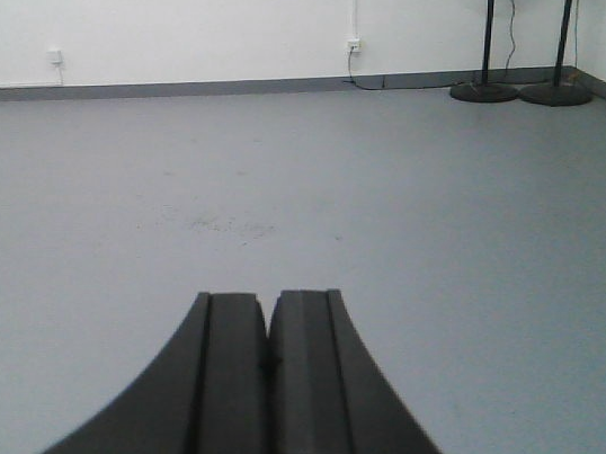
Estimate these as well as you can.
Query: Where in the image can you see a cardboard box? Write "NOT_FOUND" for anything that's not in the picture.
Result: NOT_FOUND
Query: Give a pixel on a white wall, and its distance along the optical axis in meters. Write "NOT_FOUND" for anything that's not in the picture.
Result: 203,0, 3.5 meters
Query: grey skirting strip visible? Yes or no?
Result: Yes
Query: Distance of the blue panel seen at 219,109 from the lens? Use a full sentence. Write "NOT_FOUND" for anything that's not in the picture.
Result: NOT_FOUND
